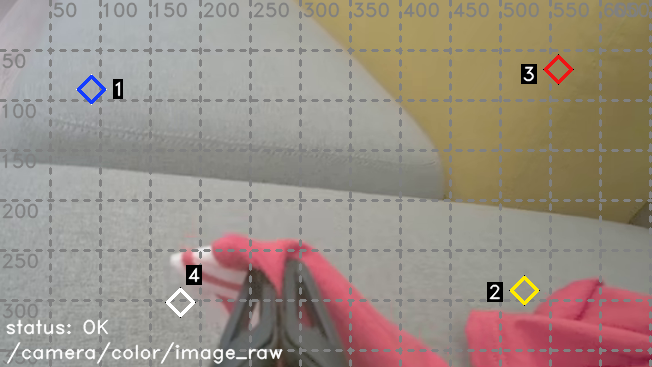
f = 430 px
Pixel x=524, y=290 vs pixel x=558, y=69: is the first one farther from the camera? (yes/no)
no

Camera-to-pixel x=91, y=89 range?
about 451 mm

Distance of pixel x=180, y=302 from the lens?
about 213 mm

